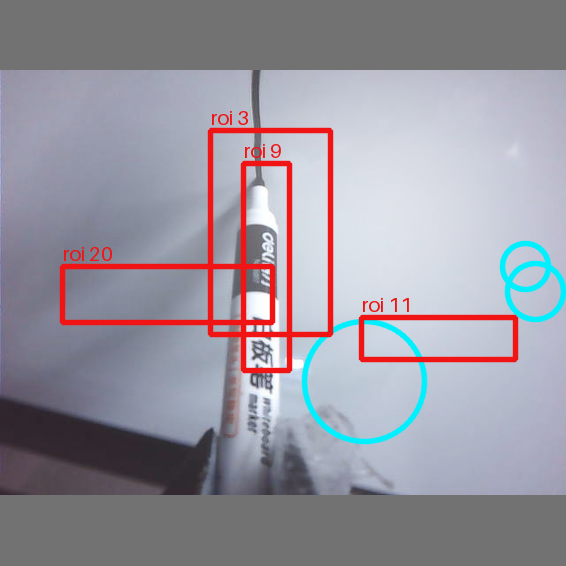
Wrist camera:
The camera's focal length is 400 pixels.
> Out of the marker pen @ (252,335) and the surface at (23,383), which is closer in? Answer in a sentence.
The marker pen @ (252,335) is closer.
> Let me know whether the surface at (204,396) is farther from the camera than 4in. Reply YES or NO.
YES.
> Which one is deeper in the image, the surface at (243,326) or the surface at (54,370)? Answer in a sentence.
I think the surface at (54,370).
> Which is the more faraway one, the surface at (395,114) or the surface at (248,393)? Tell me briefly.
Looks like the surface at (395,114).
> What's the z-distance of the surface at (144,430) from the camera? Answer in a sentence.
Its depth is about 13.0in.
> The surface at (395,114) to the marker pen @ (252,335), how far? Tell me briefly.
Roughly 9.9in in a straight line.
